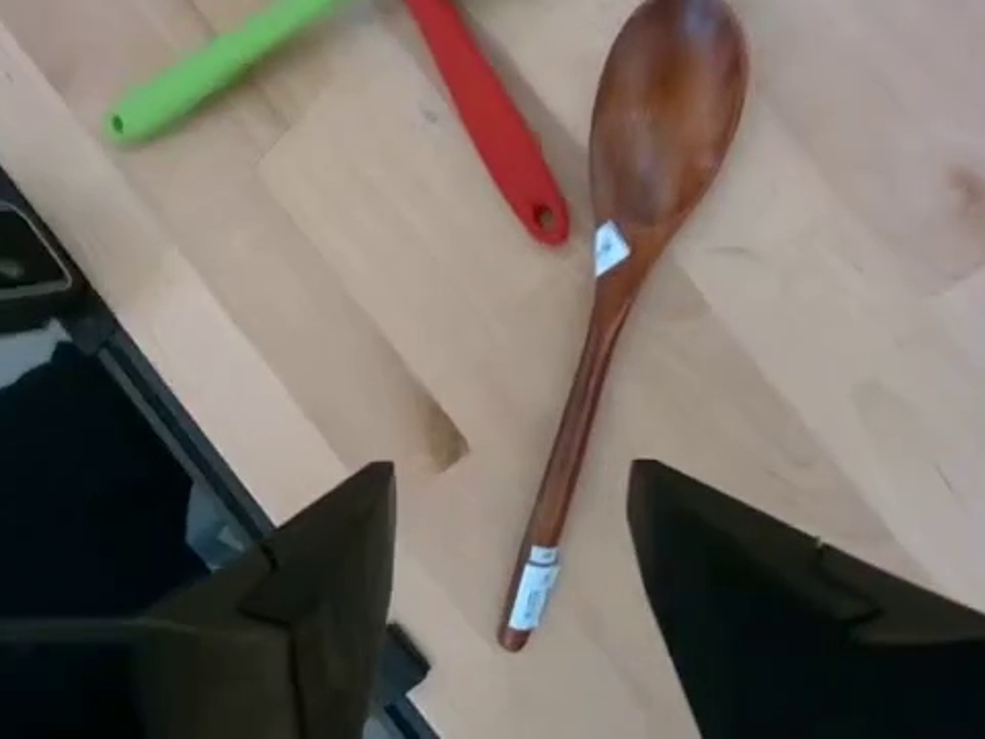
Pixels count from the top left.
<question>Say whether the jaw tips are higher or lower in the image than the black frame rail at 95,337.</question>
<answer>Lower</answer>
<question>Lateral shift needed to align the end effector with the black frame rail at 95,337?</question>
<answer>Left by 16.1 centimetres</answer>
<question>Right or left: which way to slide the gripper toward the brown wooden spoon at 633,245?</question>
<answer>Right</answer>
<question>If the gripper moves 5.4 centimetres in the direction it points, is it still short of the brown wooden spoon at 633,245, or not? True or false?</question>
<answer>True</answer>
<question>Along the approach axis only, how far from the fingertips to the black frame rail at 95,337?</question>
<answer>17.3 centimetres</answer>
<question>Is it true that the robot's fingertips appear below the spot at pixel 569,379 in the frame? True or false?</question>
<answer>True</answer>
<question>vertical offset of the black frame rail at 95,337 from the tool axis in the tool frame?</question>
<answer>Down by 2.9 centimetres</answer>
